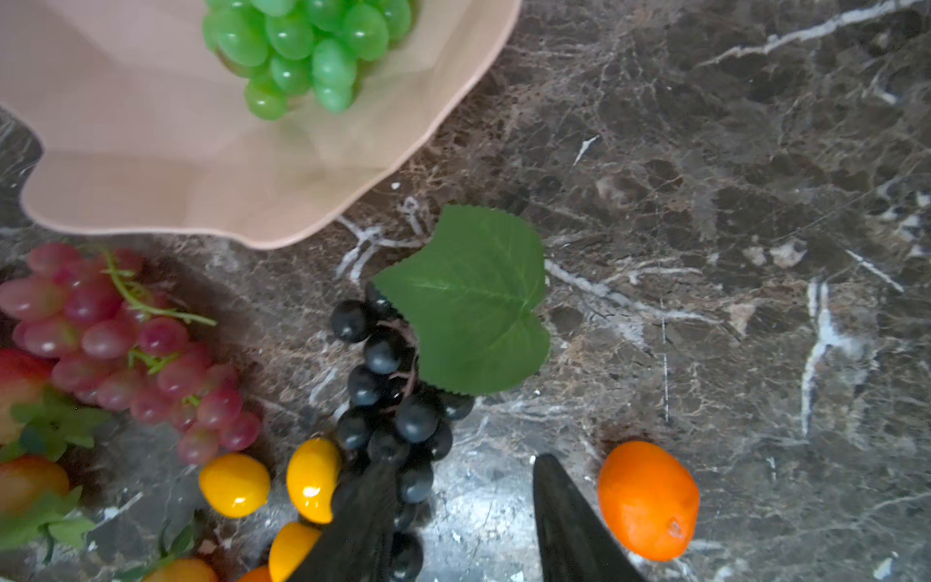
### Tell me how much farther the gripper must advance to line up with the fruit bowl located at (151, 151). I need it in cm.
10 cm

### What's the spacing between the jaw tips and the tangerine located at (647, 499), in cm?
10 cm

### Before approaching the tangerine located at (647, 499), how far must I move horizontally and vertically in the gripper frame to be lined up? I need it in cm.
8 cm to the right, 5 cm down

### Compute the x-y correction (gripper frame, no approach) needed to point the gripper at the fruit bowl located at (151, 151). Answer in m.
0.14 m to the left, 0.07 m up

